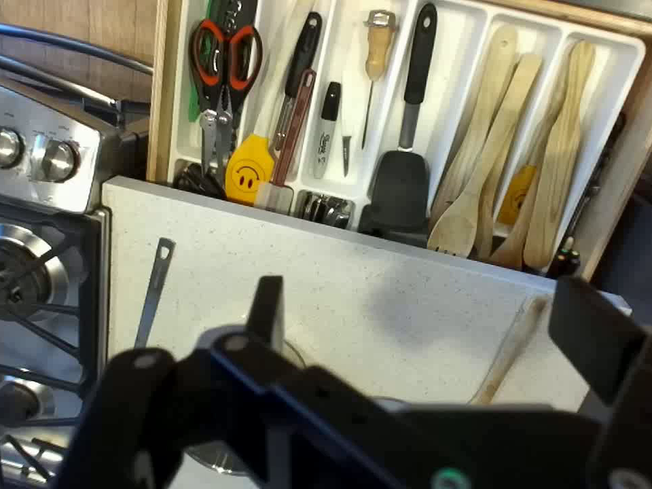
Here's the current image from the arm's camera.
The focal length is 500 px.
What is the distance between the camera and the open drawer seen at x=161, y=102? Approximately 65.8 centimetres.
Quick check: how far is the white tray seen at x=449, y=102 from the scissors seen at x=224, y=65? Approximately 30.1 centimetres.
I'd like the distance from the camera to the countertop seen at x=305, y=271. Approximately 63.5 centimetres.
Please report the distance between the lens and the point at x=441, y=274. Approximately 61.8 centimetres.
